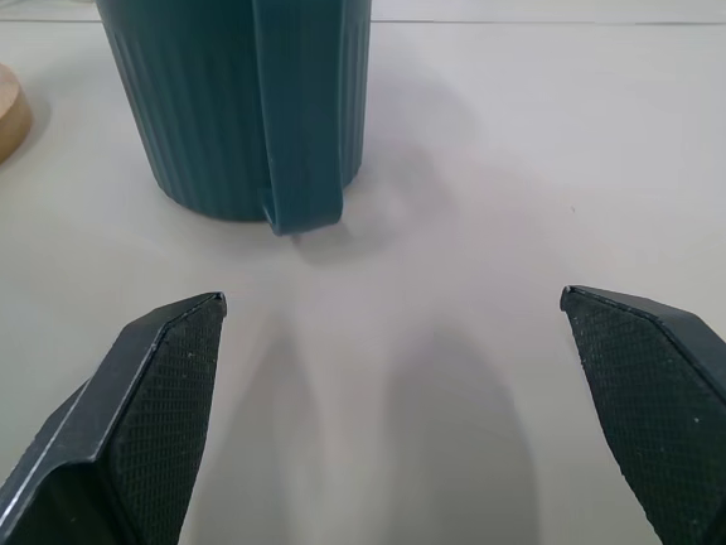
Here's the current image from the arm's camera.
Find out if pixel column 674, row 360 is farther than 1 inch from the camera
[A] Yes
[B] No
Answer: A
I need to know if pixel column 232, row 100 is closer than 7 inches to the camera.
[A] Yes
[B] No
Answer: A
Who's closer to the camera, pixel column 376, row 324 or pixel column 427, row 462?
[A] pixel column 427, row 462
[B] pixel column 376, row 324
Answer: A
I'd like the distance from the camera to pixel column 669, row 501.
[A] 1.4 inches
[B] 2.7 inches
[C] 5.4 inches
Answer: B
